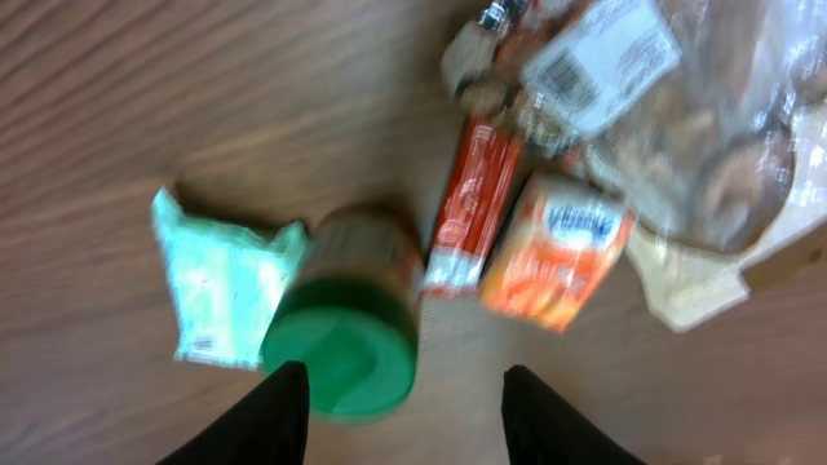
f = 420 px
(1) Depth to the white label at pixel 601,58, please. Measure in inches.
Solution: 5.9 in
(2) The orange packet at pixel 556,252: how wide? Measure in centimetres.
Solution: 5.5 cm
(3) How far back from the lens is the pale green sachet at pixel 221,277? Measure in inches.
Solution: 9.0 in
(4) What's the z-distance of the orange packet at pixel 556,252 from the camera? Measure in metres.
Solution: 0.202 m
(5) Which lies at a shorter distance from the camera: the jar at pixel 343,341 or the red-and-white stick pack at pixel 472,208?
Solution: the jar
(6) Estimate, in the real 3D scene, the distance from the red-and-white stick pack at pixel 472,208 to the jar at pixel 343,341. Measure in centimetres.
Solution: 9.3 cm
